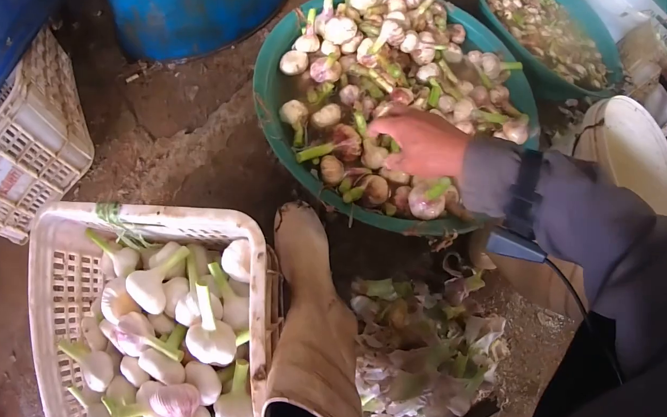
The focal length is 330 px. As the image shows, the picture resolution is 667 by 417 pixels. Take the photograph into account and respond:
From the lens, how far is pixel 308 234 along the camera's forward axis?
519mm

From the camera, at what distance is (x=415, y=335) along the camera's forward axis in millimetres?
461

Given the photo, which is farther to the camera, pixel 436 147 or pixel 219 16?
pixel 219 16

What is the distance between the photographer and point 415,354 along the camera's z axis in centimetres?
43.3

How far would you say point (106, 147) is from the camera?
608 millimetres

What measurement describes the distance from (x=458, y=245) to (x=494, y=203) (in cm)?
35.1

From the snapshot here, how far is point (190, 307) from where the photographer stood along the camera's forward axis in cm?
35.6

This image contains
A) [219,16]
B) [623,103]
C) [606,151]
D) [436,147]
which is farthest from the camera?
[219,16]

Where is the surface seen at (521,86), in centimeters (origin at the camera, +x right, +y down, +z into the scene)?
(38.0, -24.5, 55.0)

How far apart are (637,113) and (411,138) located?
535 mm

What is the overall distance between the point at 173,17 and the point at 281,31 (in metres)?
0.23

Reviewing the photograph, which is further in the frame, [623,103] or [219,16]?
[219,16]

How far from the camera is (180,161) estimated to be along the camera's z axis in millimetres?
618

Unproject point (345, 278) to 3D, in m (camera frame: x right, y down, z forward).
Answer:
(0.021, 0.131, 0.599)

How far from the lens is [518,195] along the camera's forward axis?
269mm

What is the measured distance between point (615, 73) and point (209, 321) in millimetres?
1131

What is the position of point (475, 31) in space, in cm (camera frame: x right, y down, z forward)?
(30.5, -38.7, 58.8)

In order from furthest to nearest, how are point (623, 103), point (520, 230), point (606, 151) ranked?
1. point (623, 103)
2. point (606, 151)
3. point (520, 230)

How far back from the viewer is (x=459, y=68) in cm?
60.3

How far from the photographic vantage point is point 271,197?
62.8 cm

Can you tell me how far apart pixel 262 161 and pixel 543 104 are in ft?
2.45

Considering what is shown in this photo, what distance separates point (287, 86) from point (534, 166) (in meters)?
0.45

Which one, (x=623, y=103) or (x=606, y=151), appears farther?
(x=623, y=103)
